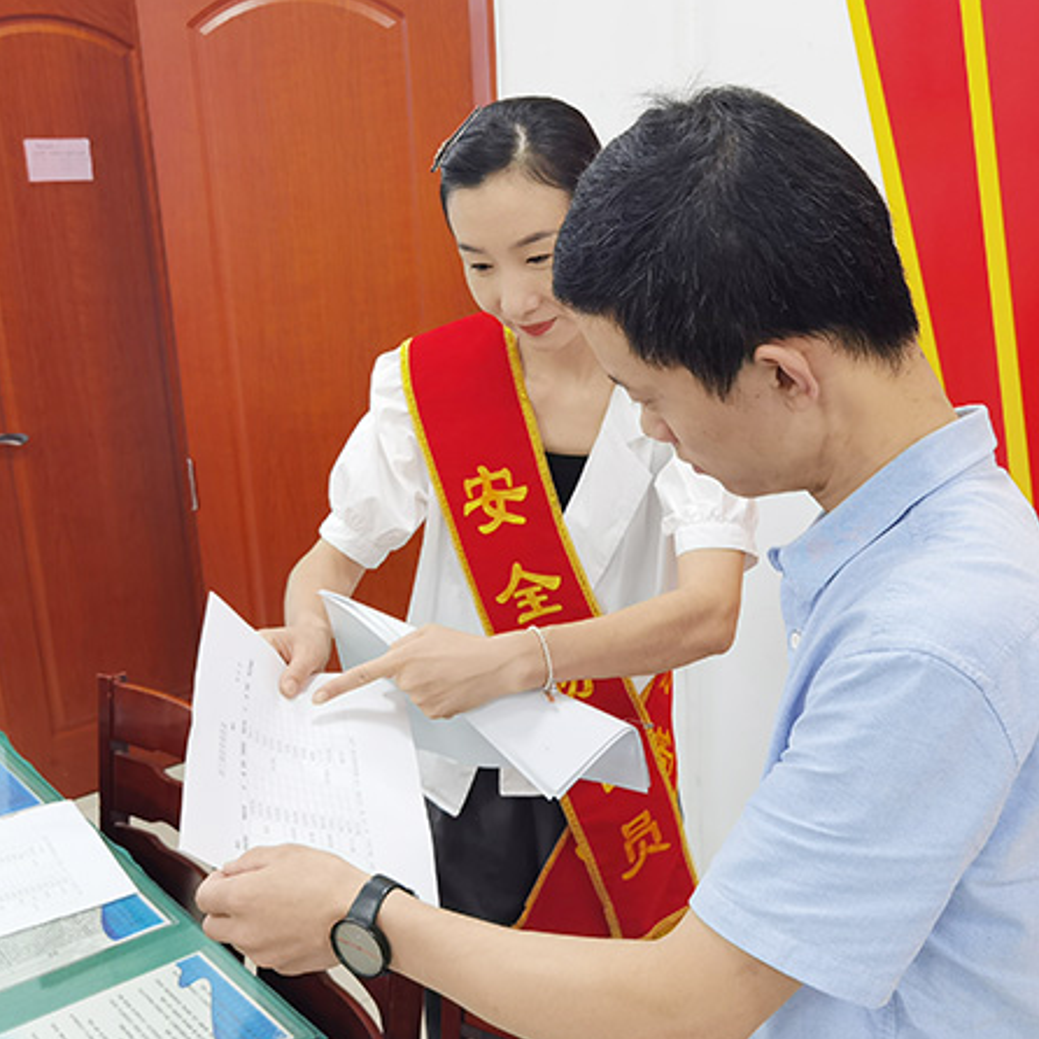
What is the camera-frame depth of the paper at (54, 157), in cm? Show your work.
Edge pixels: (24, 160), (92, 159)
Physical size parallel to the image plane ≈ 15.4 cm
Size in pixels = sqrt((92 - 24)^2 + (160 - 159)^2) = 68 px
Focal length ≈ 1400 px
Depth = focal length * physical size / size in pixels = 1400 * 15.4 / 68 = 317.1 cm
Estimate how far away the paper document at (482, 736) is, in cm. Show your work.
Edge pixels: (335, 649), (649, 787)
Physical size parallel to the image plane ≈ 28.7 cm
Size in pixels = sqrt((649 - 335)^2 + (787 - 649)^2) = 343 px
Depth = focal length * physical size / size in pixels = 1400 * 28.7 / 343 = 117.1 cm
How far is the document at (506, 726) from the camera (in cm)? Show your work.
Edge pixels: (335, 649), (649, 788)
Physical size parallel to the image plane ≈ 28.7 cm
Size in pixels = sqrt((649 - 335)^2 + (788 - 649)^2) = 343 px
Depth = focal length * physical size / size in pixels = 1400 * 28.7 / 343 = 117.1 cm
